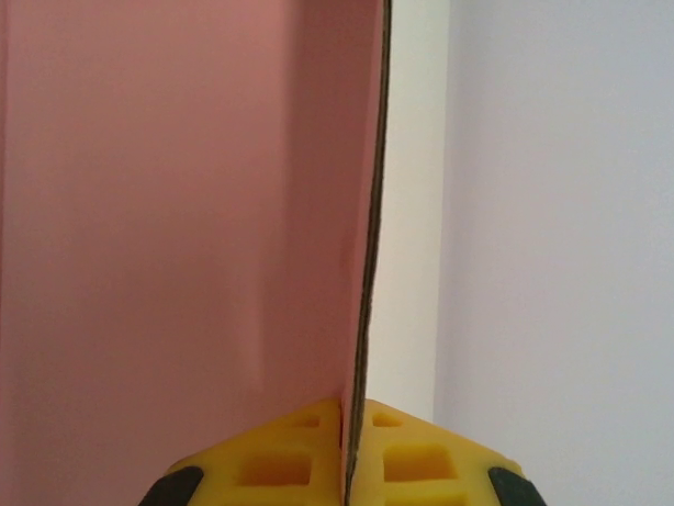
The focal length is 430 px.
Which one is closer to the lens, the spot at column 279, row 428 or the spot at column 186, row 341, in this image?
The spot at column 279, row 428 is closest.
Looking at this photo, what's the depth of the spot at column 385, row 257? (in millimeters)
Looks like 339 mm.
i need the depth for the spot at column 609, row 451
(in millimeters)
I'd estimate 462 mm.
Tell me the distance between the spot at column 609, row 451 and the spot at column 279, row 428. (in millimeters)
Close to 528 mm.
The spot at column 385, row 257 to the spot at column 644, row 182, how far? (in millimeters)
Close to 264 mm.
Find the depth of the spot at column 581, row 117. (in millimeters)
That's 412 mm.
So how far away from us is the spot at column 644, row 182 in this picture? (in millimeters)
Roughly 395 mm from the viewpoint.
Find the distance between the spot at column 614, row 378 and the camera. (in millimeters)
Looks like 445 mm.
